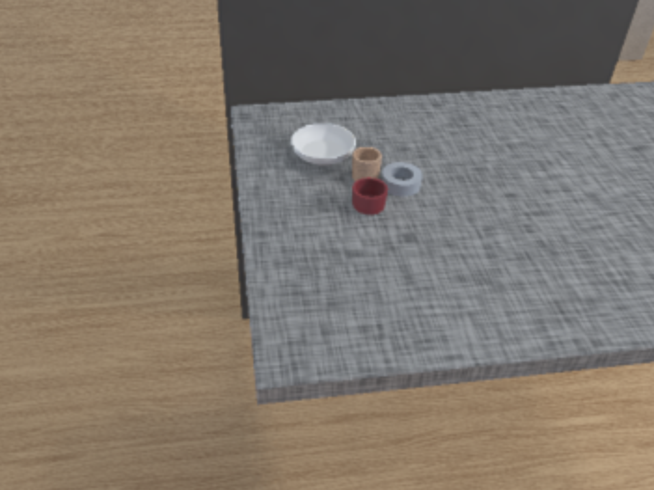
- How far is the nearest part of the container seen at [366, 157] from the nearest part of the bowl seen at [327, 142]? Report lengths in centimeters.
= 1.3
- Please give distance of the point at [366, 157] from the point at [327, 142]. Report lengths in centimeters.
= 8.3
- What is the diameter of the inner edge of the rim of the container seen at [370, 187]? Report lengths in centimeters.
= 4.0
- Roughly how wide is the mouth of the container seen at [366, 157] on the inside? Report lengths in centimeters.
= 3.3
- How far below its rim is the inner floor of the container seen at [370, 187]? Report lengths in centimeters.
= 2.6
